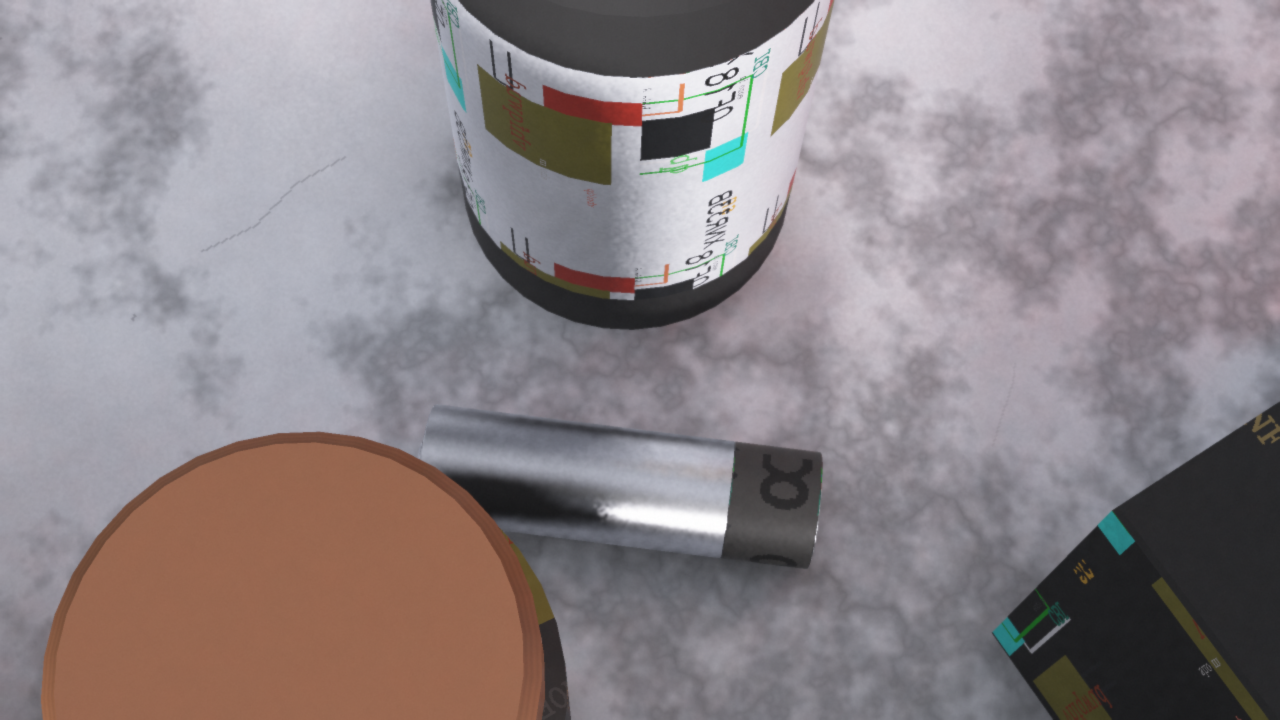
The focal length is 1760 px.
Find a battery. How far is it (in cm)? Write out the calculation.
Location: (632, 485)
Opposite edges: (611, 543), (625, 428)
Span in pixels = √((625 - 611)² + (543 - 428)²) = 116 px
Physical span ≈ 2.0 cm
Depth = focal length · physical span / span in pixels = 1760 · 2.0 / 116 = 30.3 cm
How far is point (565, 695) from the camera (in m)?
0.214
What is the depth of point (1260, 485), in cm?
24.3
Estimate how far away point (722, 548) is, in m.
0.308
